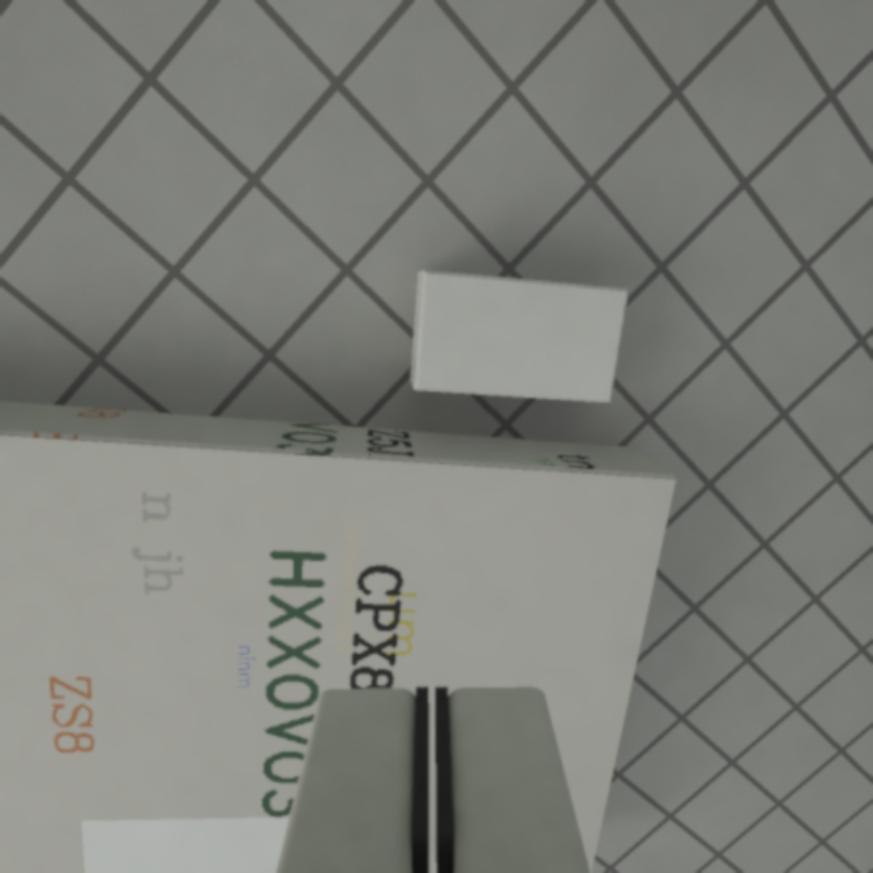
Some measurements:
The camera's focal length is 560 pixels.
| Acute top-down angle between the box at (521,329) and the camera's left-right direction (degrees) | 5° |
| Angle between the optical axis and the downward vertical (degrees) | 16° |
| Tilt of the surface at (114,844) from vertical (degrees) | 90° |
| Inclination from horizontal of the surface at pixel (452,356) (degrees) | 0° |
